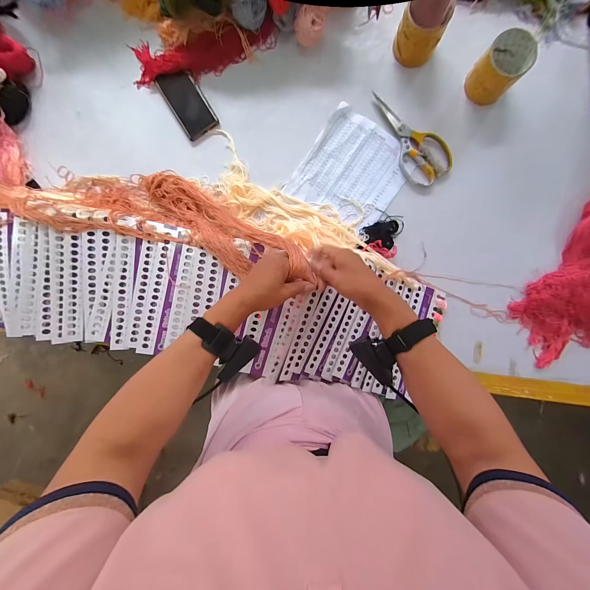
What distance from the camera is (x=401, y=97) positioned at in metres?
0.55

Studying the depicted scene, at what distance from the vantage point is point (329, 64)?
1.816 ft

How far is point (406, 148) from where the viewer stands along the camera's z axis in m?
0.55

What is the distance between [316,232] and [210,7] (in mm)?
486

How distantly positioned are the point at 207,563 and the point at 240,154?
66.2 centimetres

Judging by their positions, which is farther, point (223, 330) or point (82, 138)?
point (82, 138)

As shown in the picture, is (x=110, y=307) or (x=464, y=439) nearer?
(x=464, y=439)

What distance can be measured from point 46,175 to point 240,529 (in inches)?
31.30

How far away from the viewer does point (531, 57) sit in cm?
48.2

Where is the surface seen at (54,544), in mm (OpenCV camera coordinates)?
(-152, 157, 166)

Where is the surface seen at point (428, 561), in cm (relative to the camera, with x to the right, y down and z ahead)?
(8.1, 16.2, 16.1)

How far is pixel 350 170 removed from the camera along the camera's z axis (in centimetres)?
56.9

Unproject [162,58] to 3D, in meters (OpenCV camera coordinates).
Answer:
(-0.271, -0.485, 0.540)

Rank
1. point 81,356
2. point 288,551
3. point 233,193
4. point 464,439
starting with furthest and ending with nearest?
point 81,356 > point 233,193 > point 464,439 > point 288,551

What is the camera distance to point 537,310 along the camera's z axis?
0.56 meters

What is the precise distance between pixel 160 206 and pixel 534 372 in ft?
2.93

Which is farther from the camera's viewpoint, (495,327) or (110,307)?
(495,327)

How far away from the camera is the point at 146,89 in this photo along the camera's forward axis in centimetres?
57.2

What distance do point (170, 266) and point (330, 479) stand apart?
44.5cm

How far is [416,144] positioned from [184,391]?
62.1 cm

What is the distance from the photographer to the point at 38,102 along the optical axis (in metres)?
0.59

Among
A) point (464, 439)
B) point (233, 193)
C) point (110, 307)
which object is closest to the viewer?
point (464, 439)

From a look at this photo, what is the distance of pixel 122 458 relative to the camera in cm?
25.2
